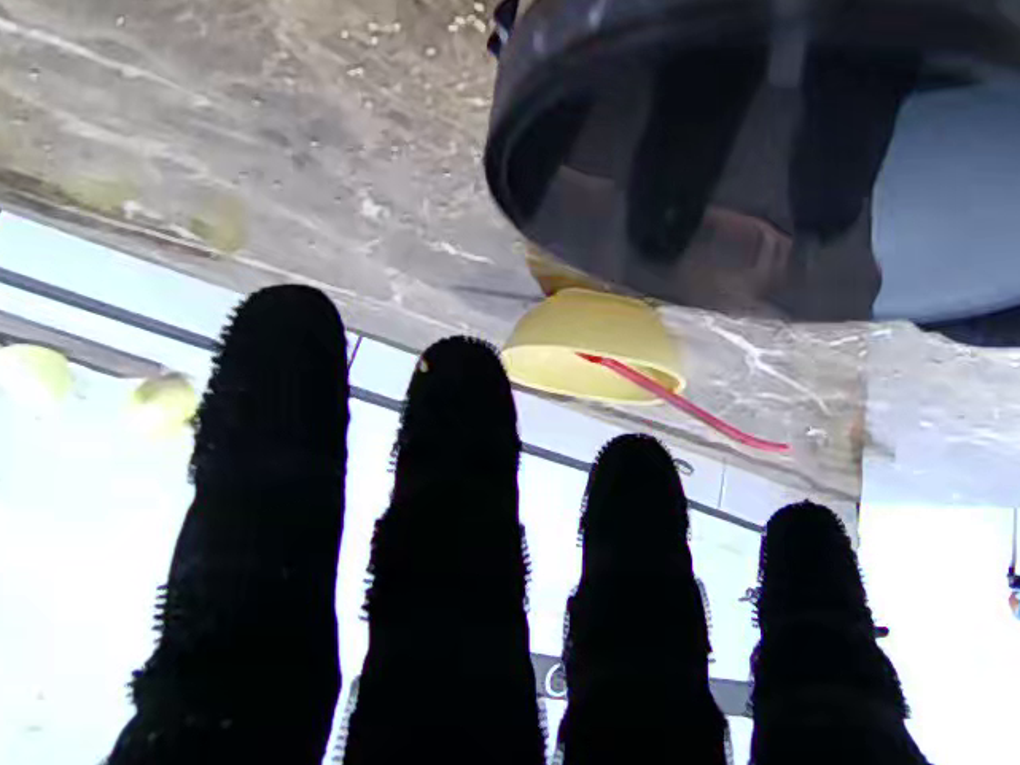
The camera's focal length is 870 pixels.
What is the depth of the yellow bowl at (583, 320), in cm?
42.2
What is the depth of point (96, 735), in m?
0.53
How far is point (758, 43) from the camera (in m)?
0.09
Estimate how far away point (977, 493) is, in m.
0.81
